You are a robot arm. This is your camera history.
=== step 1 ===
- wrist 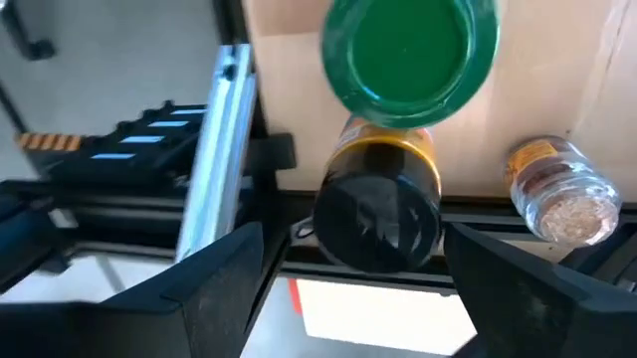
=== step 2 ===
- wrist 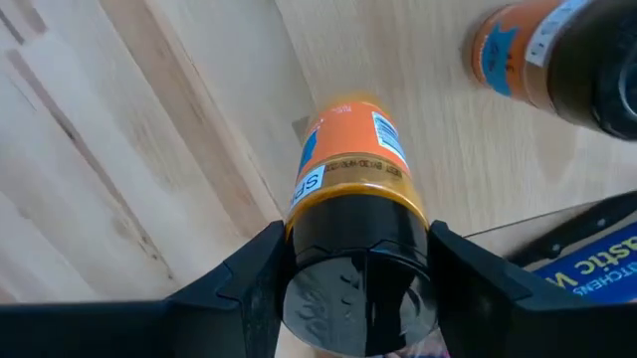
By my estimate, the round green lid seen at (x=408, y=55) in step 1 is eight centimetres from the camera.
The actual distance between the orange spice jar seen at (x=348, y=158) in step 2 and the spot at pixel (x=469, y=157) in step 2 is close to fourteen centimetres.
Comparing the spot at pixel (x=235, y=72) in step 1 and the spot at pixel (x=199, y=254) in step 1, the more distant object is the spot at pixel (x=235, y=72) in step 1.
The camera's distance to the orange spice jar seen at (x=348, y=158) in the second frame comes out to eleven centimetres.
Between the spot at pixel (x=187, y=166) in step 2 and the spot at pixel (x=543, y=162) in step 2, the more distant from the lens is the spot at pixel (x=187, y=166) in step 2.
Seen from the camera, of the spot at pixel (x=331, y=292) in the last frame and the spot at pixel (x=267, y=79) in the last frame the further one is the spot at pixel (x=267, y=79) in the last frame.
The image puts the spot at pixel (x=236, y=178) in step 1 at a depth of eighteen centimetres.
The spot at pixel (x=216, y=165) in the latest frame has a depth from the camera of twenty-seven centimetres.
